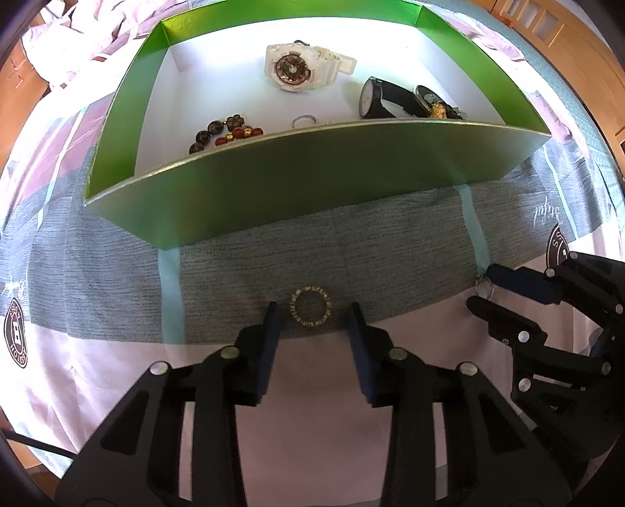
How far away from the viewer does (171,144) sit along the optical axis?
0.478 ft

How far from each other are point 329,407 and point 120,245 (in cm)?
16.6

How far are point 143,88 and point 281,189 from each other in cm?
12.9

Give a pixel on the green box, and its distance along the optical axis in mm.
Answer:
(313, 172), 93 mm

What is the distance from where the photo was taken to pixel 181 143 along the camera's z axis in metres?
0.147

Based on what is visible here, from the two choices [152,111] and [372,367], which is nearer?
[372,367]

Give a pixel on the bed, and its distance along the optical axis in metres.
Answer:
(274, 257), 0.131 metres

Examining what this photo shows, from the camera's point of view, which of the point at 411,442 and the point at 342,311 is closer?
the point at 411,442

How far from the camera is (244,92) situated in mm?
163

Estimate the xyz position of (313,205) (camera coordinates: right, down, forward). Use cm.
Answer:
(0.1, -2.3, 12.7)

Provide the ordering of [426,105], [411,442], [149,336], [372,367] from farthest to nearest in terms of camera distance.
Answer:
1. [426,105]
2. [149,336]
3. [372,367]
4. [411,442]

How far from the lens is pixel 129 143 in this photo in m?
0.093

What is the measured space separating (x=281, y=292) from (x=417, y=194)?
106mm

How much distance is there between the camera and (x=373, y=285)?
0.130 m

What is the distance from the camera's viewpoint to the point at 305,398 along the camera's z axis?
0.364ft

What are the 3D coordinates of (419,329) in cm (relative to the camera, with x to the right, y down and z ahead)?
(6.3, 4.7, 12.4)

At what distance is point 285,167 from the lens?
8.4 centimetres

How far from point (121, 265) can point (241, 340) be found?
108mm

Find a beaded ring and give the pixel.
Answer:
(311, 309)

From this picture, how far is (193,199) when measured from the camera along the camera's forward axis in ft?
0.282
